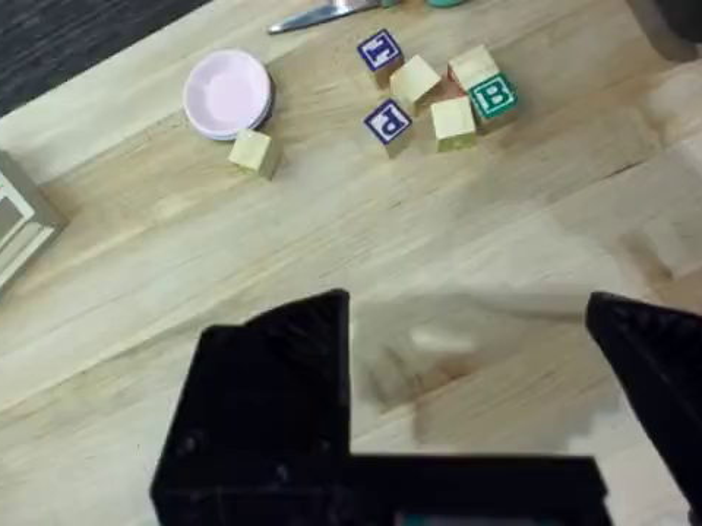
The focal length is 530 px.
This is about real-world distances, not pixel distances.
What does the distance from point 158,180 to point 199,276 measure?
0.101m

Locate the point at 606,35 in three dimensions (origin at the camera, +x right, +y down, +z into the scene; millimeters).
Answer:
(207, -184, 434)

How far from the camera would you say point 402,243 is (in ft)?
1.421

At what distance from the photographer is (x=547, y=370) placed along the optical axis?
1.295ft

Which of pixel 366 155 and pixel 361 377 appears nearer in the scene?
pixel 361 377

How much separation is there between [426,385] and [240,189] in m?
0.230

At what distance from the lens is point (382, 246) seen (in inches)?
17.17

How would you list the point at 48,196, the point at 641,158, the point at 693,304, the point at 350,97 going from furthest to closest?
1. the point at 48,196
2. the point at 350,97
3. the point at 641,158
4. the point at 693,304

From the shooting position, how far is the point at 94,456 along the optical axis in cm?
44.8

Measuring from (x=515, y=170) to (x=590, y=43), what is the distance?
0.122 meters

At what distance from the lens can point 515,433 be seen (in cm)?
39.1

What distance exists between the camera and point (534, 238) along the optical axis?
41.4 cm

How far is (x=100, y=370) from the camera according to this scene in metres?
0.462

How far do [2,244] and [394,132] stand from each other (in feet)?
1.207

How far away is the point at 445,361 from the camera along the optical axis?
41.0 cm

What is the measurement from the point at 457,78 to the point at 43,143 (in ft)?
1.299

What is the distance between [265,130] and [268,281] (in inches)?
5.35

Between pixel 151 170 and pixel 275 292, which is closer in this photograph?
pixel 275 292

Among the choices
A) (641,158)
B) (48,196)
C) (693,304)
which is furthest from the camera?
(48,196)

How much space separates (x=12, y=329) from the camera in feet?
1.595

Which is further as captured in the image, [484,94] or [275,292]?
[275,292]

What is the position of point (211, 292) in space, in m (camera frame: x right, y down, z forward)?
(-0.120, 0.026, 0.457)

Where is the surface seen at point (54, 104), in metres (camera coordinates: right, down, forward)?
(-0.291, -0.156, 0.524)
